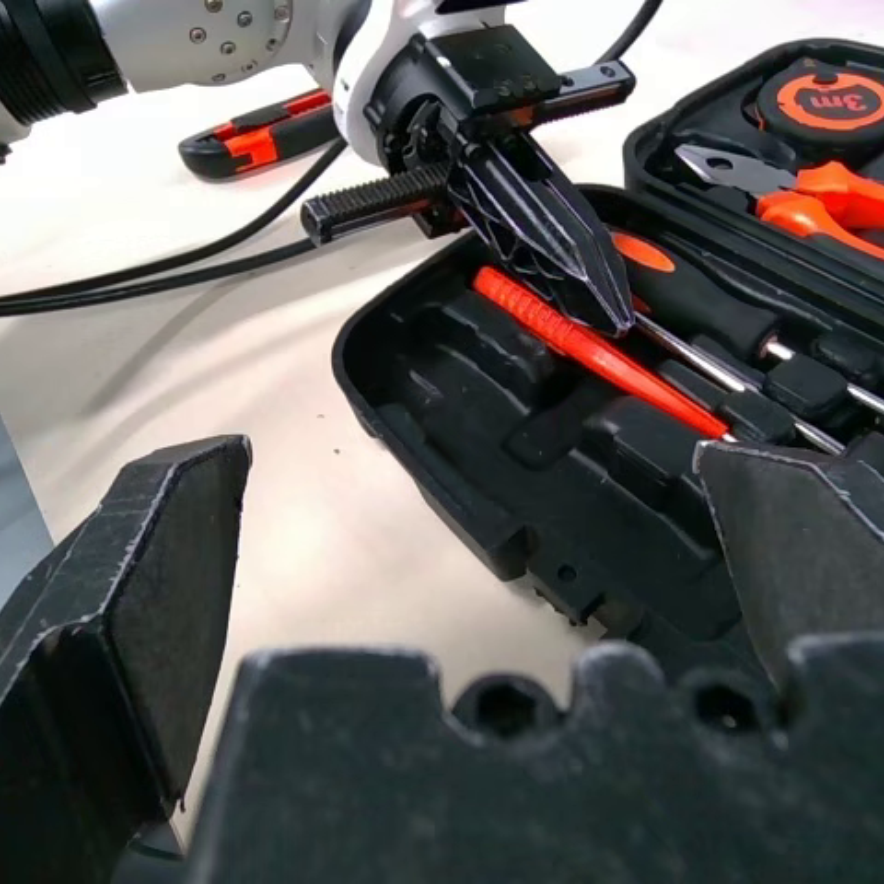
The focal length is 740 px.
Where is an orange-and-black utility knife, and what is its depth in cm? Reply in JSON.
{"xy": [277, 133], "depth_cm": 37.1}
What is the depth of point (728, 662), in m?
0.17
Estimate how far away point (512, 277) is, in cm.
25.7
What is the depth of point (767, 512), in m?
0.09
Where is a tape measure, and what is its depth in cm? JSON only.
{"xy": [822, 105], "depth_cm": 29.6}
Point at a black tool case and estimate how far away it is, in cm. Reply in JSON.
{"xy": [558, 477], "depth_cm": 22.5}
